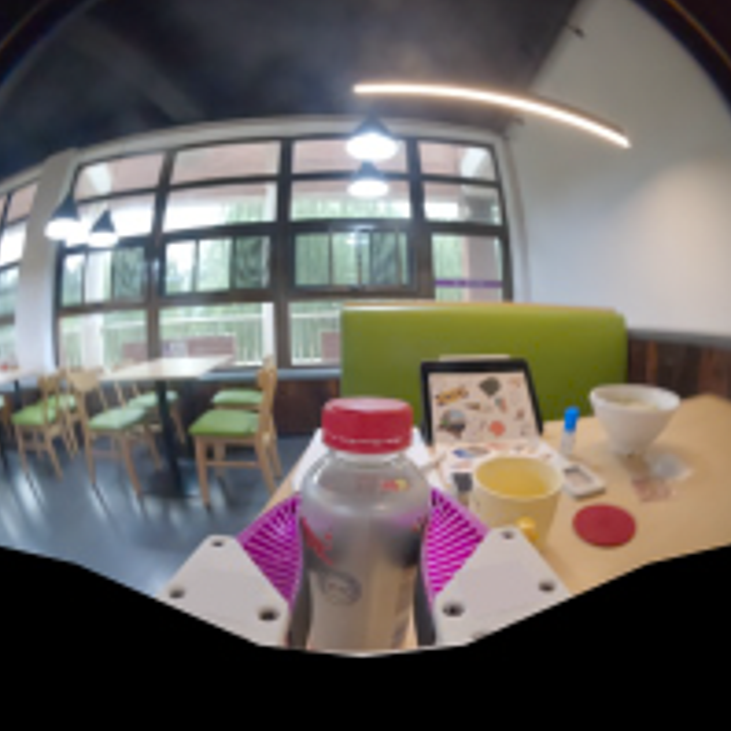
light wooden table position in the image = column 171, row 378
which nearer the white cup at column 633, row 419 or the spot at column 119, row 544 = the white cup at column 633, row 419
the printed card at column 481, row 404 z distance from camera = 0.62 m
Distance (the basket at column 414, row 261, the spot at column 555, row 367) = basket not found
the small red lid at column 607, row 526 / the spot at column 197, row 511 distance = 1.91 m
